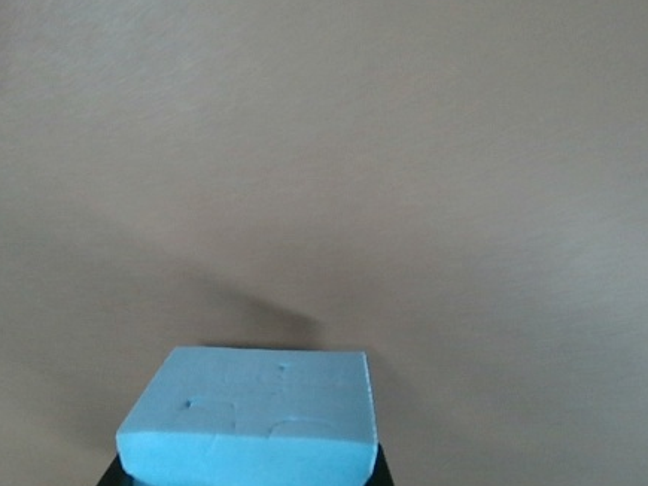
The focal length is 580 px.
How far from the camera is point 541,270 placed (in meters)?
0.21

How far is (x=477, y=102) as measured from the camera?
199mm

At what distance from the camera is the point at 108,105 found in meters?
0.19

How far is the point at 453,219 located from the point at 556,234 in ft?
0.12

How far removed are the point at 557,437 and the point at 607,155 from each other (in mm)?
103

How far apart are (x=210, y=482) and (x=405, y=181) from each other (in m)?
0.12

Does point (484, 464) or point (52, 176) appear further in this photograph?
point (484, 464)

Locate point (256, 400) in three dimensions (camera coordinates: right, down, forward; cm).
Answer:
(-1.7, 4.0, 14.5)

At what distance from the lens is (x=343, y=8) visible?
0.633 ft

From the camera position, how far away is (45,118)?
0.19 metres

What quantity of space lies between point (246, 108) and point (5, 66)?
8.3cm

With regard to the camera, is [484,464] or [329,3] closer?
[329,3]

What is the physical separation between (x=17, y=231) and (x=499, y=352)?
0.583ft

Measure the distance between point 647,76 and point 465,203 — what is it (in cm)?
7.2

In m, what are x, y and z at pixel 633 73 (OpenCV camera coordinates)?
(0.102, -0.056, 0.200)

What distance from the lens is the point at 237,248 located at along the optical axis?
0.20 metres

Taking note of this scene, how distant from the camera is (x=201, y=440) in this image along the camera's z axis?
12.7cm

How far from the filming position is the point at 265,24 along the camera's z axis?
193mm

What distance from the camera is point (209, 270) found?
0.664ft

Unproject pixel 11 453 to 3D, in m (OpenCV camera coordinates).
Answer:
(-0.119, 0.080, 0.208)
